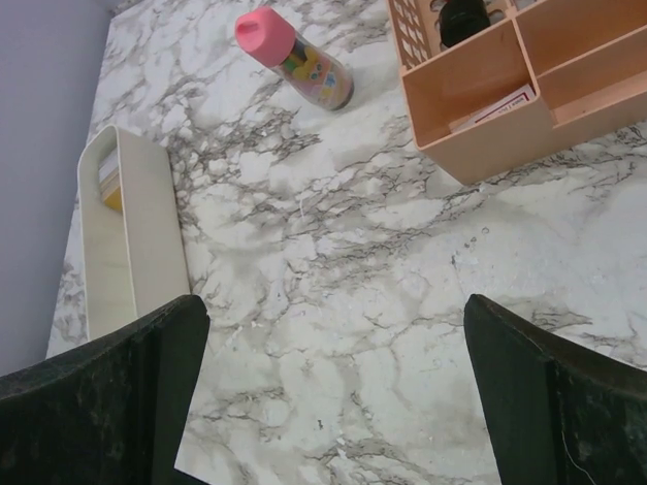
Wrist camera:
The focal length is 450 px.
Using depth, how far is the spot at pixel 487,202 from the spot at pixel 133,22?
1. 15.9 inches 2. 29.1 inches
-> 2. 29.1 inches
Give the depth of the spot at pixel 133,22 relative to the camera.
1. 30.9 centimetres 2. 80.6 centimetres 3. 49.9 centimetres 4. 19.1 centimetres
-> 2. 80.6 centimetres
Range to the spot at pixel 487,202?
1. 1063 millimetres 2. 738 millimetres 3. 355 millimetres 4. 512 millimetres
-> 3. 355 millimetres
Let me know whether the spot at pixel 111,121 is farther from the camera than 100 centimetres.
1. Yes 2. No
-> 2. No
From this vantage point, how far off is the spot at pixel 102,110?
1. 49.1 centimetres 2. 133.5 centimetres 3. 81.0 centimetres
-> 3. 81.0 centimetres
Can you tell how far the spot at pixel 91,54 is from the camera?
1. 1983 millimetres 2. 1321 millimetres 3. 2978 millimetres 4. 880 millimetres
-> 4. 880 millimetres
